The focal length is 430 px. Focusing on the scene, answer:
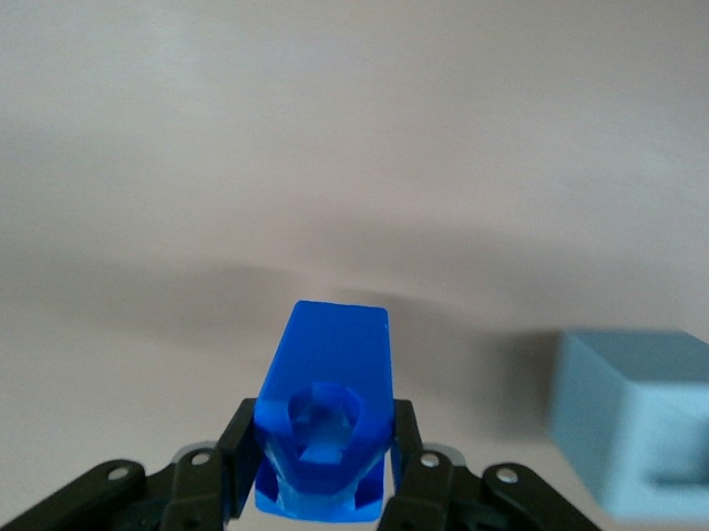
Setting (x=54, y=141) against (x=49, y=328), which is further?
(x=49, y=328)

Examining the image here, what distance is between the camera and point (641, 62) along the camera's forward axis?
0.876 feet

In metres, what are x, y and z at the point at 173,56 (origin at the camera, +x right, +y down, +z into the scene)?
(-0.114, -0.128, 0.259)

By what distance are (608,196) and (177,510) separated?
1.002 ft

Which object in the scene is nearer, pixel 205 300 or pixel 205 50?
pixel 205 50

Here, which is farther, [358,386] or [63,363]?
[63,363]

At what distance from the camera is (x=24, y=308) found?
0.973 ft

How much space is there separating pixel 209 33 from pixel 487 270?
235 mm

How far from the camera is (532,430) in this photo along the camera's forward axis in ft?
1.088

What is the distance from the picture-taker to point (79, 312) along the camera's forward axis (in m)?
0.299

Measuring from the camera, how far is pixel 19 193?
0.909 feet

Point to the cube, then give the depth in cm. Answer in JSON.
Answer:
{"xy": [643, 427], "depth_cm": 24.3}

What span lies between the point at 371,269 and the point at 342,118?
101 millimetres

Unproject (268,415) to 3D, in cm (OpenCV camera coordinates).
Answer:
(-2.9, 4.7, 13.4)

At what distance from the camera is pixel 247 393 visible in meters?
0.317

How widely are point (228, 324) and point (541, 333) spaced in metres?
0.226

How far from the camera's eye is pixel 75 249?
0.942ft

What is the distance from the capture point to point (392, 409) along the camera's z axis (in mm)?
139
